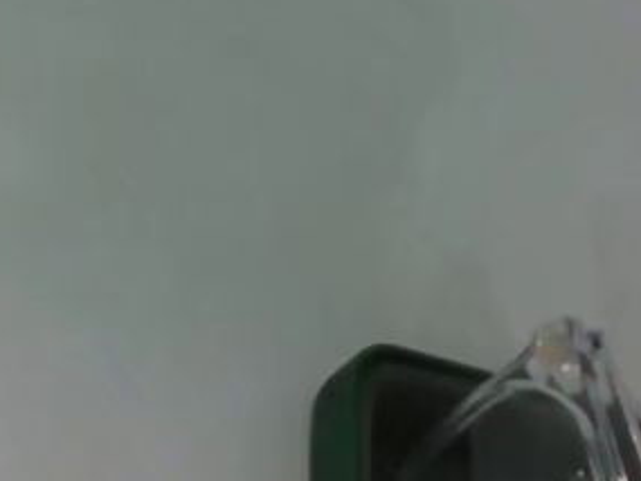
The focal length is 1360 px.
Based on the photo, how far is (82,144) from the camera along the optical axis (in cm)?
24.7

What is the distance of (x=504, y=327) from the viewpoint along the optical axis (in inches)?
11.07

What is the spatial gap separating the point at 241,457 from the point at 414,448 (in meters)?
0.03

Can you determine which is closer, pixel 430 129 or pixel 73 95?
pixel 73 95

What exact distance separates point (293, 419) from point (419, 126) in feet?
0.27

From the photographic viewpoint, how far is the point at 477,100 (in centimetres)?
31.1

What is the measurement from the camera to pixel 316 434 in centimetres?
23.7

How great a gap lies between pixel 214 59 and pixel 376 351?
2.88 inches

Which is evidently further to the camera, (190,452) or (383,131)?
(383,131)

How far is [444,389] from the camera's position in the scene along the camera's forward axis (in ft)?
0.79

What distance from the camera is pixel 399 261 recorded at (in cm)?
27.4

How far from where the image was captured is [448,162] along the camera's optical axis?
0.972 ft

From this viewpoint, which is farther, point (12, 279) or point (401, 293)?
point (401, 293)

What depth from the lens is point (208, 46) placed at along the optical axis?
275 mm

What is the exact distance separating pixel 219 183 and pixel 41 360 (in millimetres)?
55

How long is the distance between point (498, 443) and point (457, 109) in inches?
4.01

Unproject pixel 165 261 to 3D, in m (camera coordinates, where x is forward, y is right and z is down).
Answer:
(0.244, -0.028, 0.004)

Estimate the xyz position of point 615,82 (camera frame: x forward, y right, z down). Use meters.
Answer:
(0.342, 0.073, -0.040)

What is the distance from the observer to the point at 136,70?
0.26 metres

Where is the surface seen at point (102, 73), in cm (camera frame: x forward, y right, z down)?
(25.7, -4.2, -3.2)

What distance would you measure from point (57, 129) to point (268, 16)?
0.06m
